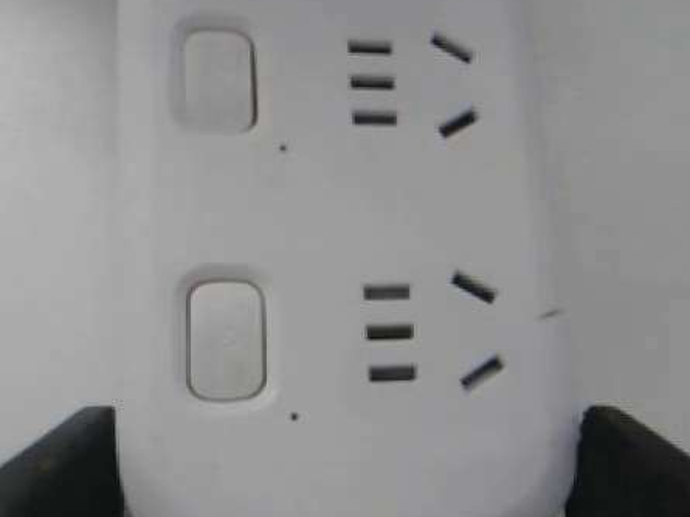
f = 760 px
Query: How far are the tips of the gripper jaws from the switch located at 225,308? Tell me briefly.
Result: Measured at the fingertips, my distance to the switch located at 225,308 is 1.4 inches.
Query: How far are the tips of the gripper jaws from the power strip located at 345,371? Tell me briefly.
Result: Measured at the fingertips, my distance to the power strip located at 345,371 is 0.8 inches.
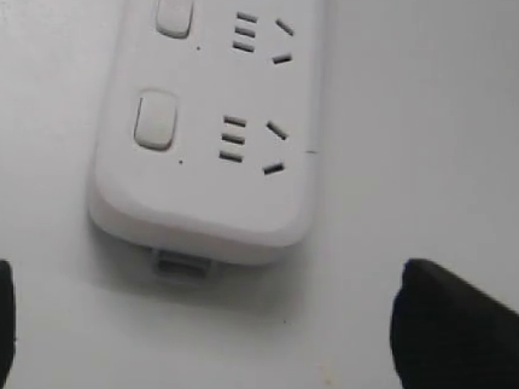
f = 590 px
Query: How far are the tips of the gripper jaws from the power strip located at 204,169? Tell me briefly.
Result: Measured at the fingertips, my distance to the power strip located at 204,169 is 2.6 inches.
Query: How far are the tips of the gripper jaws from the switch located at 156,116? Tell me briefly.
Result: Measured at the fingertips, my distance to the switch located at 156,116 is 3.2 inches.
